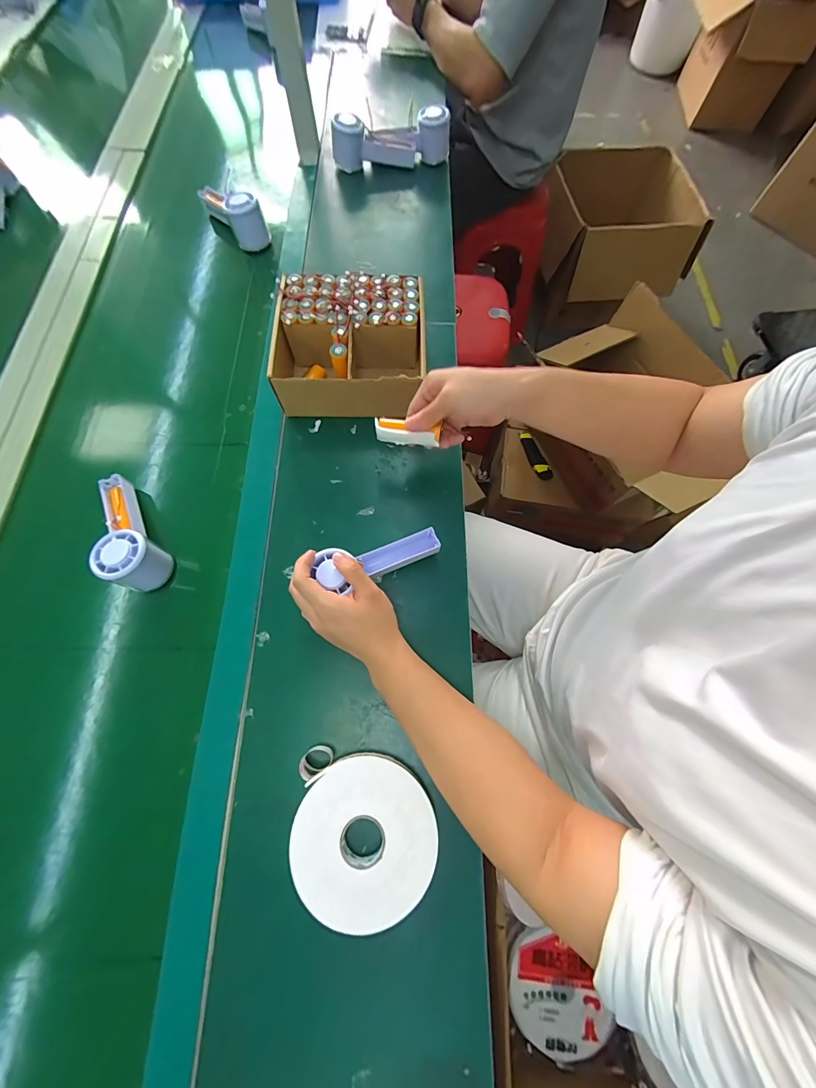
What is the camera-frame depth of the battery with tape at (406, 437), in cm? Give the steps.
Edge pixels: (375, 429), (440, 436)
Physical size across the line of sight: about 7.3 cm
Apparent size = sqrt((440 - 375)^2 + (436 - 429)^2) = 65 px
Focal length: about 360 px
Depth = focal length * physical size / apparent size = 360 * 7.3 / 65 = 40.4 cm
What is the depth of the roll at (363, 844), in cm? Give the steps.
Edge pixels: (363, 752), (363, 936)
Physical size across the line of sight: about 17.5 cm
Apparent size = 936 - 752 = 184 px
Depth = focal length * physical size / apparent size = 360 * 17.5 / 184 = 34.2 cm
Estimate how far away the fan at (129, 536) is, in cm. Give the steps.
Edge pixels: (100, 479), (161, 589)
Physical size across the line of sight: about 14.9 cm
Apparent size = sqrt((161 - 100)^2 + (589 - 479)^2) = 126 px
Depth = focal length * physical size / apparent size = 360 * 14.9 / 126 = 42.6 cm
